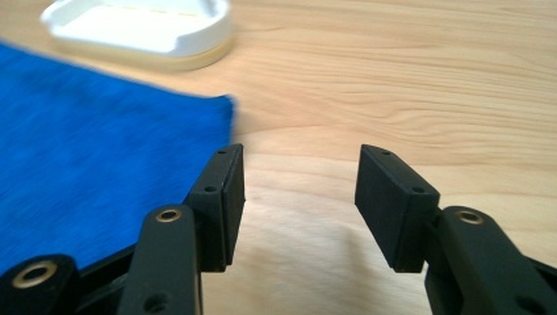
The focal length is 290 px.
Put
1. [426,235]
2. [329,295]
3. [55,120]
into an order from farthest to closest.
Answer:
[55,120]
[329,295]
[426,235]

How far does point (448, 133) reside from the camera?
0.15m

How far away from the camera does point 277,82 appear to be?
7.39 inches

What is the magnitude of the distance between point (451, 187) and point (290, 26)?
170 mm

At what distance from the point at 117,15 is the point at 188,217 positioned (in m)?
0.26

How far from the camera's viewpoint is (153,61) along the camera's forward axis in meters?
0.21

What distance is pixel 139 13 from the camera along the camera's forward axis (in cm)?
24.4

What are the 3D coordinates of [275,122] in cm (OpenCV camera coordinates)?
(-0.2, -2.0, 16.6)

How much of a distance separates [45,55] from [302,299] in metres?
0.27

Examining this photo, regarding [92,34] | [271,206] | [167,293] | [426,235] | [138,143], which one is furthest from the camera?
[92,34]

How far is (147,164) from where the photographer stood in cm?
15.0

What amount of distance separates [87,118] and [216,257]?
0.15 m

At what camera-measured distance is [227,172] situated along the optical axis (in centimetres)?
8.2

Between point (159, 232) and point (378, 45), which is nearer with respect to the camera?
point (159, 232)

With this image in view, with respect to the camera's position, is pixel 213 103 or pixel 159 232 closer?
pixel 159 232

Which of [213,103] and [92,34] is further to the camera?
[92,34]

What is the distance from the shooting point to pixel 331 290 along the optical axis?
4.29 inches

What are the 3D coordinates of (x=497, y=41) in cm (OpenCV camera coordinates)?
(14.9, -7.9, 19.3)

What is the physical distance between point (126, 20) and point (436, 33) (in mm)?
247

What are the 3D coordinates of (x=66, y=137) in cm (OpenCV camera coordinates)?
(-12.9, -1.2, 17.3)

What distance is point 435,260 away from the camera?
0.07 meters

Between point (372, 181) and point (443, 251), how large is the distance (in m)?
0.03

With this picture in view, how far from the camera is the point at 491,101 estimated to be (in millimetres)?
159
